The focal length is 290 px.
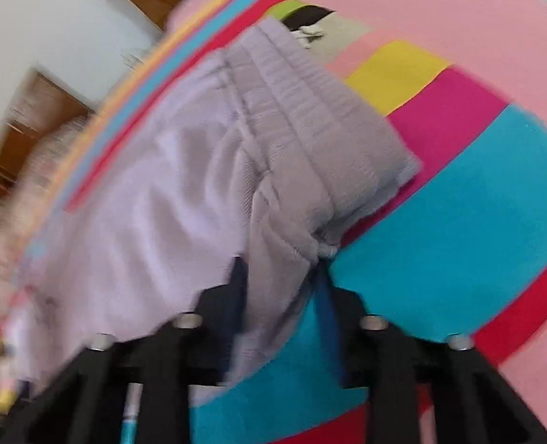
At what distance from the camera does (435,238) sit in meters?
0.107

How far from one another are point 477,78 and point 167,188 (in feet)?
0.687

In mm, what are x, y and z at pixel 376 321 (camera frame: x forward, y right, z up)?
(78, 30, -29)

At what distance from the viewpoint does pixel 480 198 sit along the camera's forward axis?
0.101 metres

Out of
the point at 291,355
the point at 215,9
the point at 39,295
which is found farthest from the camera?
the point at 215,9

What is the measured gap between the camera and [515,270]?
0.274ft

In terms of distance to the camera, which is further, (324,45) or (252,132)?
(324,45)

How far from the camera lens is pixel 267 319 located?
110mm

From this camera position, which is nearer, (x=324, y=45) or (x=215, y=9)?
(x=324, y=45)

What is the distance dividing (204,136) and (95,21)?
5.110ft

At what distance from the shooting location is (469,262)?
9.6cm

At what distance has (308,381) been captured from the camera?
0.112 metres

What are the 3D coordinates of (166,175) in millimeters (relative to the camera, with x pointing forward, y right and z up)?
(193, -75, 32)

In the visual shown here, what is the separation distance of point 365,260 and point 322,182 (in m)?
0.038

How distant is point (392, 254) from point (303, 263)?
0.038 meters

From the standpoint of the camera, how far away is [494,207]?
9.6cm

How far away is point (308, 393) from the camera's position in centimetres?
10.9

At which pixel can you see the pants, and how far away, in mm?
(180, 176), 177 mm
